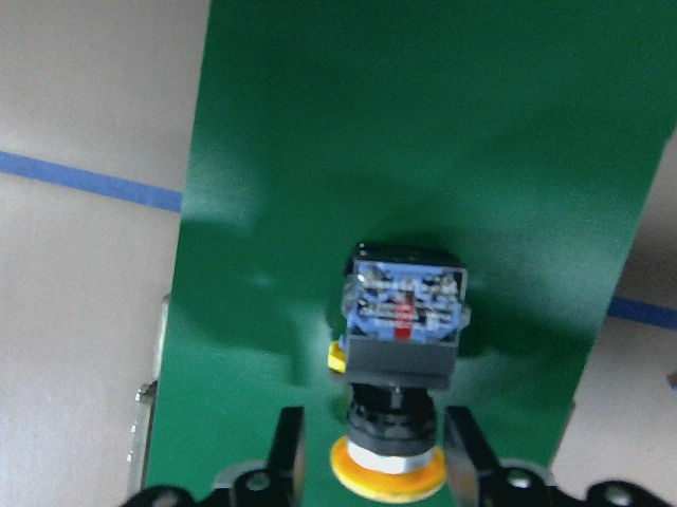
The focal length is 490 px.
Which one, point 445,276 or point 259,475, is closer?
point 259,475

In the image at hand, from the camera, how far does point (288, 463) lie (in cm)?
12.2

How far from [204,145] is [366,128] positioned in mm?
53

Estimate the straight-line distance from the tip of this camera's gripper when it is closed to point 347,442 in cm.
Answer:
1.2

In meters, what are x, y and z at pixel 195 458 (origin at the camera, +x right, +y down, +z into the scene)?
(-0.057, 0.080, 0.189)

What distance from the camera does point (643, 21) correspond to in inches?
5.68

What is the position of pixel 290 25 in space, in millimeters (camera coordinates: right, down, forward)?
(-16, -70, 150)

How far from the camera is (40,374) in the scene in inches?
10.46

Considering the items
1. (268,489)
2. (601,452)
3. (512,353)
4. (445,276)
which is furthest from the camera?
(601,452)

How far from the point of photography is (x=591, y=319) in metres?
0.167

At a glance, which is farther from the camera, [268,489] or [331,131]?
[331,131]

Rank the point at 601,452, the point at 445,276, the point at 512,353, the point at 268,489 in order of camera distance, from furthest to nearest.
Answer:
1. the point at 601,452
2. the point at 512,353
3. the point at 445,276
4. the point at 268,489

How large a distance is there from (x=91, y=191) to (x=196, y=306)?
0.110 m

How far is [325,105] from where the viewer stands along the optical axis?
15.5 centimetres

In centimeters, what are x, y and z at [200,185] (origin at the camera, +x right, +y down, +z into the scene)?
(-4.7, -2.3, 16.3)

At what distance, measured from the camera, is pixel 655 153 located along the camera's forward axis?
15.3 centimetres

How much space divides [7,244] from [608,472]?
0.339m

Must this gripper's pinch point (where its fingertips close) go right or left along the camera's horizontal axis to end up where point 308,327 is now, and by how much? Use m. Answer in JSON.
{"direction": "left", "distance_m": 0.024}

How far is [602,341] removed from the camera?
24.7 centimetres

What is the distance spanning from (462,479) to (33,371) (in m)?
0.240

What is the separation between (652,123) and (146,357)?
24.8 centimetres

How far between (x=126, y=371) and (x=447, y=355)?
19.1cm

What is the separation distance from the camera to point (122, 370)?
263 mm

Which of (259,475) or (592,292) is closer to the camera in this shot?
(259,475)

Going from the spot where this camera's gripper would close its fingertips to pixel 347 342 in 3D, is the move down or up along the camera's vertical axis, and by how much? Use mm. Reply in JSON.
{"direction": "up", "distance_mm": 31}

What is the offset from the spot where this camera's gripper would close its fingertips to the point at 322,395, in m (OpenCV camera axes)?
(-0.020, -0.006, 0.019)

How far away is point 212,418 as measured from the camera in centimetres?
18.4
